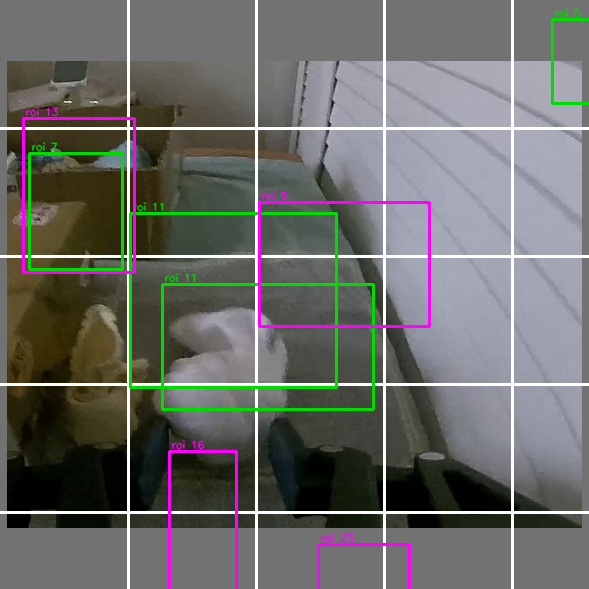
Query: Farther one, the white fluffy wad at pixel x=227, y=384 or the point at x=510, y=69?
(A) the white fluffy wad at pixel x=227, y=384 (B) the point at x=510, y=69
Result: B
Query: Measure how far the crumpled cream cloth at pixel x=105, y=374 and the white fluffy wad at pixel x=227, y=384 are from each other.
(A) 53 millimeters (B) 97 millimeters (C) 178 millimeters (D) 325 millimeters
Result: A
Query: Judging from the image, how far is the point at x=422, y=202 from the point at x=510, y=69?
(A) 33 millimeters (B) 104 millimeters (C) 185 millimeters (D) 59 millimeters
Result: B
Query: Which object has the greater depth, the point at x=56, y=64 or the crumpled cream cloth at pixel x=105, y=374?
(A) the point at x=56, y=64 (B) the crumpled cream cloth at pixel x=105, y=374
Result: A
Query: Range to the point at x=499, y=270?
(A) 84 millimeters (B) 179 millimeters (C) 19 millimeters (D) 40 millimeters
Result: B
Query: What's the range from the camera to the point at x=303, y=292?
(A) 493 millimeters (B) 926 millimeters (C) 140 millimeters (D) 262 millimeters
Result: D
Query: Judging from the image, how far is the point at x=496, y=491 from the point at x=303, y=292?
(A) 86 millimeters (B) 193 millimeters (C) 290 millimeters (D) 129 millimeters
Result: B
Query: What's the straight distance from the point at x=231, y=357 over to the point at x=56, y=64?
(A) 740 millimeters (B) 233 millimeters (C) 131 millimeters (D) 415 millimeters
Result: A
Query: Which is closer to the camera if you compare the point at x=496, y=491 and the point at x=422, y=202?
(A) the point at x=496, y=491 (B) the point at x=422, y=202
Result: A
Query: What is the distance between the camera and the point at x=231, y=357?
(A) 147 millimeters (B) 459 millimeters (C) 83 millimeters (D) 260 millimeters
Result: A
